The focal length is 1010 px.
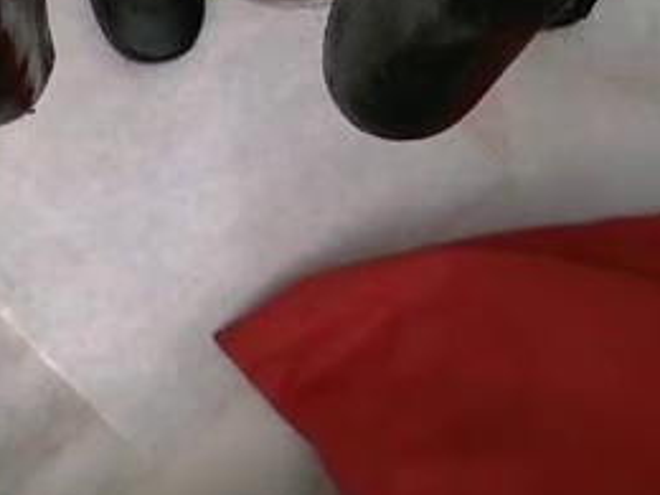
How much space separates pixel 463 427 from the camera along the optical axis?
509 millimetres

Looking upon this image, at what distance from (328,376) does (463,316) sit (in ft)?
0.332

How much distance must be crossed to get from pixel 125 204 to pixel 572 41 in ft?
1.026

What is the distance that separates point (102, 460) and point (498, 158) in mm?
323

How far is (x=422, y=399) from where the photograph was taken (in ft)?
1.776

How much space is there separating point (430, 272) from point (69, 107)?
0.235m

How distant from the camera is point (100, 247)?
614 mm

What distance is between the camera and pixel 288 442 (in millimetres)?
672

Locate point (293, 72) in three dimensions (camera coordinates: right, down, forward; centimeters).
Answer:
(-2.4, -11.0, 62.9)

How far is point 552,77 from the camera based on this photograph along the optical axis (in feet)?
2.233

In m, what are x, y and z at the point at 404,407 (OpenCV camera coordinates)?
(0.038, 0.084, 0.549)

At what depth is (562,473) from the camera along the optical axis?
44.7cm

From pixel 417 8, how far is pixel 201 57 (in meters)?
0.547

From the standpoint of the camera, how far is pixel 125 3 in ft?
1.864

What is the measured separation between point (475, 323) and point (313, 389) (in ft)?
0.410

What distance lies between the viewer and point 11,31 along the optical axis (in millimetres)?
79

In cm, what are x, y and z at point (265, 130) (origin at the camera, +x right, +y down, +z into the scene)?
(-4.1, -7.4, 63.1)

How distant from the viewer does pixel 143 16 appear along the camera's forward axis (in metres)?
0.574
